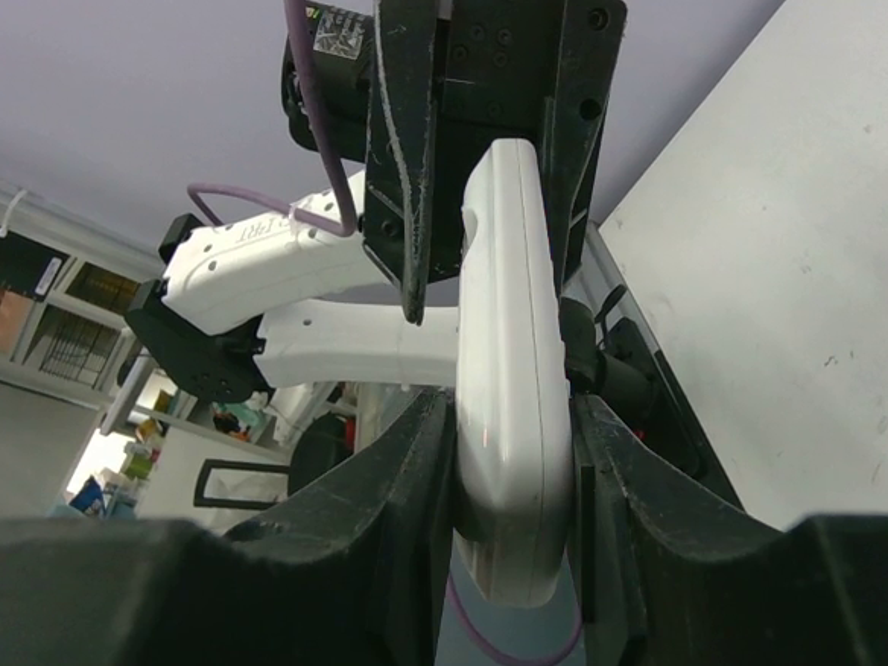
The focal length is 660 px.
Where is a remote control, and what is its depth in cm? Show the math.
Location: (508, 338)
Opposite edges: (456, 374), (564, 374)
Apparent size = 564 − 456 = 108 px
True size ≈ 2.3 cm
Depth = focal length × true size ÷ apparent size = 660 × 2.3 ÷ 108 = 14.1 cm
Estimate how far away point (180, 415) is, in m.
2.67
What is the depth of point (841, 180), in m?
0.51
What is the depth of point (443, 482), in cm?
11.6
